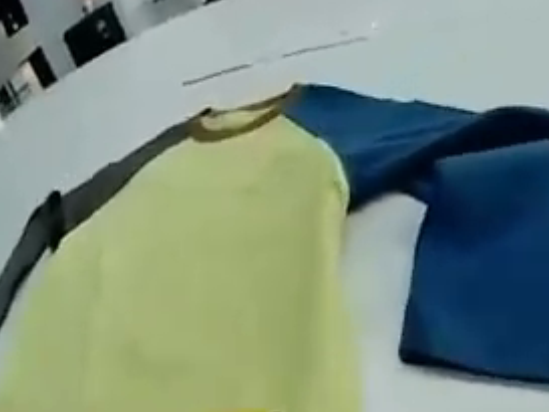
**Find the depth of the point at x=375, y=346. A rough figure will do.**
20 centimetres

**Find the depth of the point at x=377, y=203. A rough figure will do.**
27 centimetres

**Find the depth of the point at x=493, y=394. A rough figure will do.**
15 centimetres

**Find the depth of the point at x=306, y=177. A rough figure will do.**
31 centimetres

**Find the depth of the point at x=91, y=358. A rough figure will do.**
28 centimetres

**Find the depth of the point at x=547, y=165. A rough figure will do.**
22 centimetres

